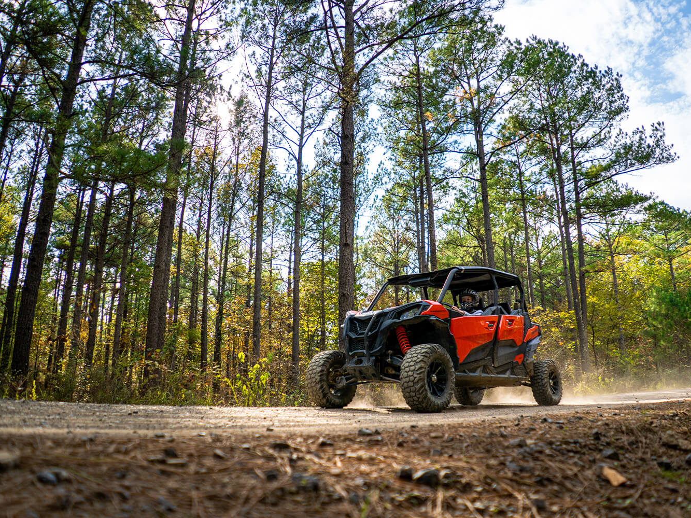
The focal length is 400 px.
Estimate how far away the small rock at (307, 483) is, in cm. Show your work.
Edges: (292, 482), (319, 482)
Actual size ~ 10.9 cm
Size in pixels = 319 - 292 = 27 px
Distance = focal length * actual size / size in pixels = 400 * 10.9 / 27 = 161.5 cm
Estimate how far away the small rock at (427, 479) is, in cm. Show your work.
Edges: (413, 478), (440, 478)
Actual size ~ 12.6 cm
Size in pixels = 440 - 413 = 27 px
Distance = focal length * actual size / size in pixels = 400 * 12.6 / 27 = 186.7 cm
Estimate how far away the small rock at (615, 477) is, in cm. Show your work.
Edges: (602, 466), (625, 483)
Actual size ~ 14.9 cm
Size in pixels = sqrt((625 - 602)**2 + (483 - 466)**2) = 29 px
Distance = focal length * actual size / size in pixels = 400 * 14.9 / 29 = 205.5 cm
